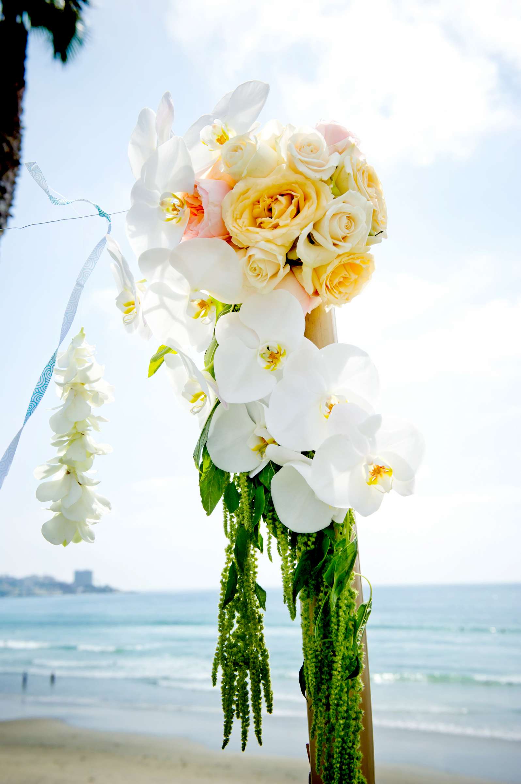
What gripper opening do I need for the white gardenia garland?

It's about 6.6 cm across.

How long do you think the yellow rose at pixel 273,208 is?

I make the yellow rose at pixel 273,208 about 9.7 cm.

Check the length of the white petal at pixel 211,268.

It's about 7.1 cm long.

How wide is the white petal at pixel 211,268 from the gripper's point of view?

4.9 cm, roughly.

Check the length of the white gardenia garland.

Roughly 24.0 cm.

